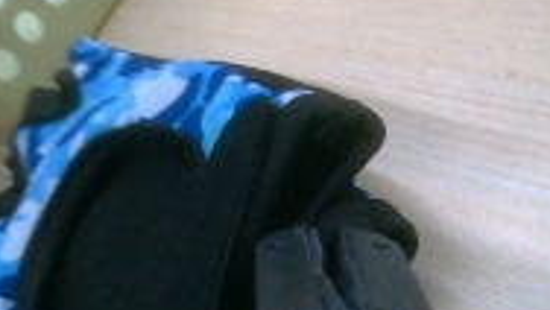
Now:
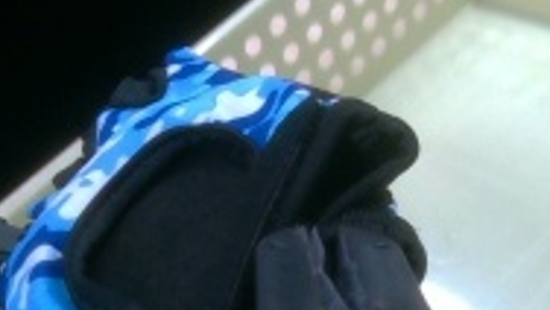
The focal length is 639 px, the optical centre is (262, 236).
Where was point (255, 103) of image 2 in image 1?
moved
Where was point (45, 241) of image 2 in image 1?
moved
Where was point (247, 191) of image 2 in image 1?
moved
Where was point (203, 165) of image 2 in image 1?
moved
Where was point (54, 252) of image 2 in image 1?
moved
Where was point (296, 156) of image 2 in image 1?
moved
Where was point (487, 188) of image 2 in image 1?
out of view
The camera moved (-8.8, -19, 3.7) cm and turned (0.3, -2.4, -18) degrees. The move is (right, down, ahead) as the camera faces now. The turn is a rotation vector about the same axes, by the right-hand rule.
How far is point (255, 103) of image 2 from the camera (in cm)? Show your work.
In image 1: it moved, so can't triangulate
Estimated depth ≈ 13.6 cm
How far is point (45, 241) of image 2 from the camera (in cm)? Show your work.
In image 1: it moved, so can't triangulate
Estimated depth ≈ 14.3 cm
